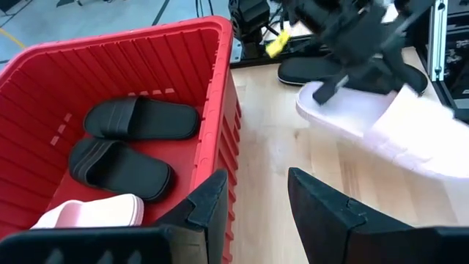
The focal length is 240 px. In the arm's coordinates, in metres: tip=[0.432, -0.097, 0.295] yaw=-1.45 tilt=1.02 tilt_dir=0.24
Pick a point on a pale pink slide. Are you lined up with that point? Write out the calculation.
Pale pink slide: at (116, 211)
Going straight down, the gripper lands: below the image
Gap right in the image ~ -0.267 m
Gap up in the image ~ 0.088 m
Image right, in the arm's axes = (cos(yaw), sin(yaw)) = (cos(-1.45), sin(-1.45)) = (0.121, -0.993)
Image up, in the arm's axes = (-sin(yaw), cos(yaw)) = (0.993, 0.121)
Move = gap right * image right + gap up * image up = -0.267 * (0.121, -0.993) + 0.088 * (0.993, 0.121) = (0.055, 0.276) m
New position = tip + move = (0.432, -0.097) + (0.055, 0.276) = (0.487, 0.179) m
Distance to move = sqrt(0.055**2 + 0.276**2) = 0.281 m
Lined up (within 0.02 m)? 0.281 >= 0.02, so no
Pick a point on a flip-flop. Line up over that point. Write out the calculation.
Flip-flop: at (111, 168)
Going straight down, the gripper lands: below the image
Gap right in the image ~ -0.317 m
Gap up in the image ~ 0.183 m
Image right, in the arm's axes = (cos(yaw), sin(yaw)) = (cos(-1.45), sin(-1.45)) = (0.121, -0.993)
Image up, in the arm's axes = (-sin(yaw), cos(yaw)) = (0.993, 0.121)
Move = gap right * image right + gap up * image up = -0.317 * (0.121, -0.993) + 0.183 * (0.993, 0.121) = (0.143, 0.337) m
New position = tip + move = (0.432, -0.097) + (0.143, 0.337) = (0.575, 0.240) m
Distance to move = sqrt(0.143**2 + 0.337**2) = 0.366 m
Already lined up (within 0.02 m)? 0.366 >= 0.02, so no
